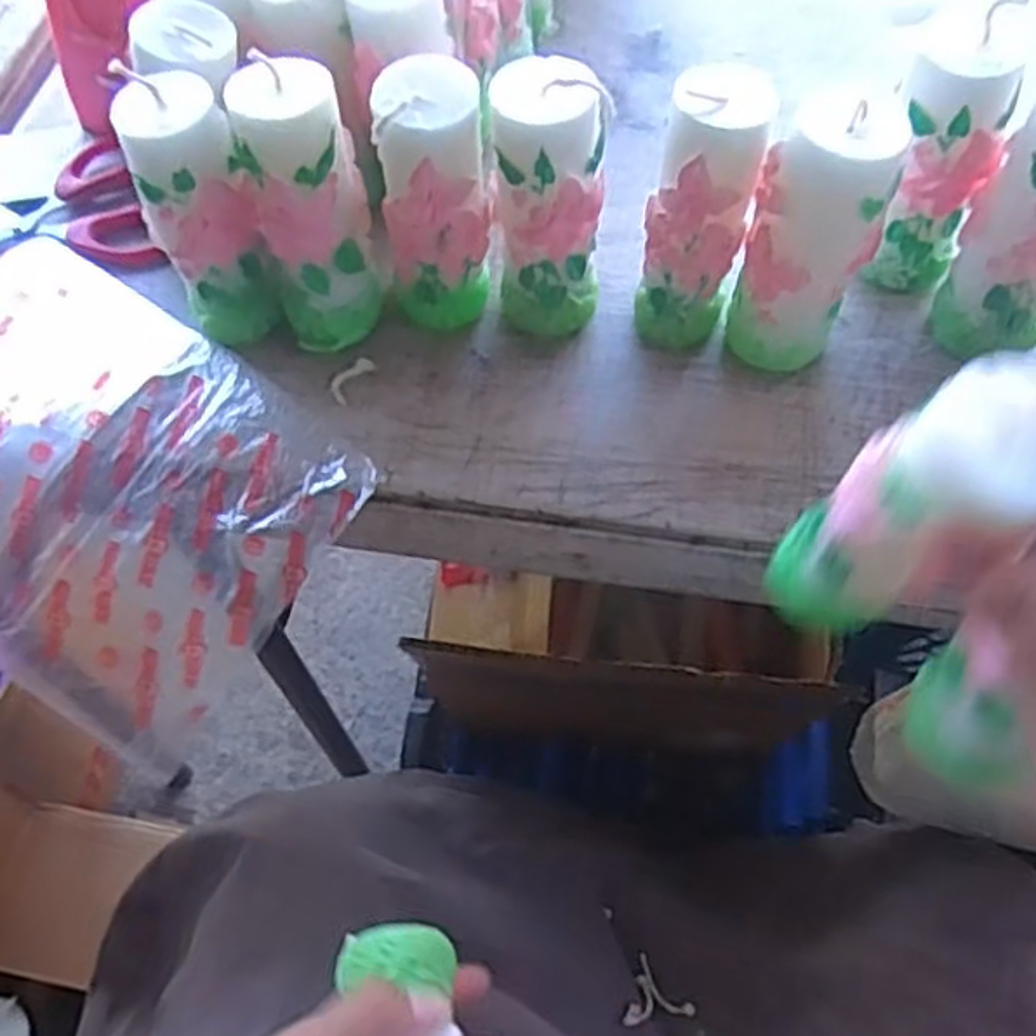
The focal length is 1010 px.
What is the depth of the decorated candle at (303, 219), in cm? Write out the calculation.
Edge pixels: (256, 49), (339, 350)
Physical span ≈ 12.0 cm
Span in pixels = sqrt((339 - 256)^2 + (350 - 49)^2) = 312 px
Depth = focal length * physical span / span in pixels = 1010 * 12.0 / 312 = 38.8 cm
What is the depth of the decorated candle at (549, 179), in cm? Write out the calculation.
Edge pixels: (549, 55), (549, 338)
Physical span ≈ 10.8 cm
Span in pixels = 338 - 55 = 283 px
Depth = focal length * physical span / span in pixels = 1010 * 10.8 / 283 = 38.5 cm
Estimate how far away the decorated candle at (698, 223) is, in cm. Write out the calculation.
Edge pixels: (734, 63), (663, 348)
Physical span ≈ 11.1 cm
Span in pixels = sqrt((734 - 663)^2 + (348 - 63)^2) = 294 px
Depth = focal length * physical span / span in pixels = 1010 * 11.1 / 294 = 38.1 cm
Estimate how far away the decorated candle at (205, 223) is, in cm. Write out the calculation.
Edge pixels: (154, 73), (245, 345)
Physical span ≈ 11.1 cm
Span in pixels = sqrt((245 - 154)^2 + (345 - 73)^2) = 287 px
Depth = focal length * physical span / span in pixels = 1010 * 11.1 / 287 = 39.1 cm
